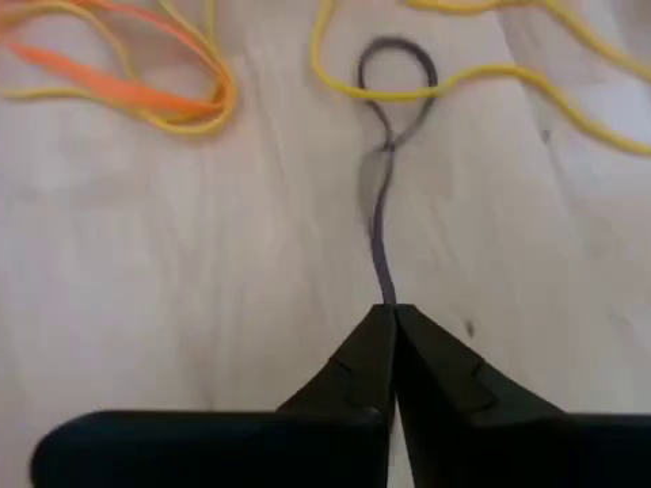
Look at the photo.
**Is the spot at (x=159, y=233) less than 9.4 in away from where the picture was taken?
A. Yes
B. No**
A.

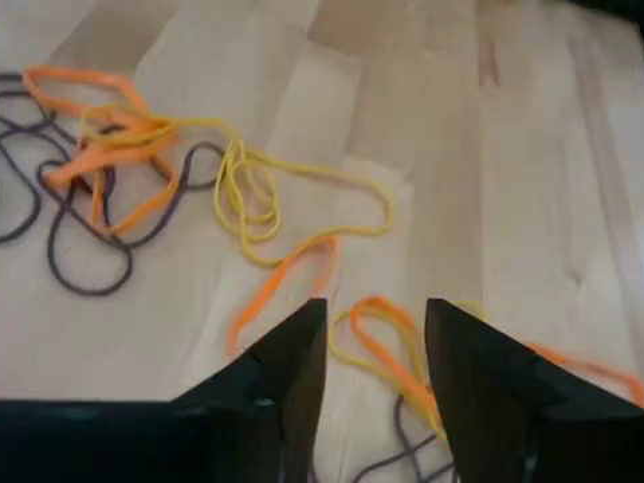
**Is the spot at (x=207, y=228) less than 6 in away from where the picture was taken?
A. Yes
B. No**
B.

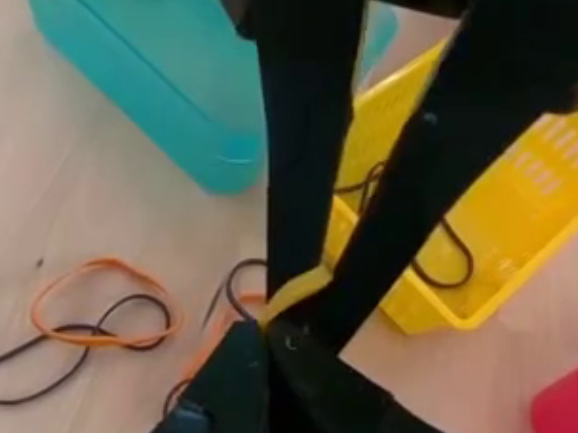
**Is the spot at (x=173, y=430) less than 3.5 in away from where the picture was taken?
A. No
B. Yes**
B.

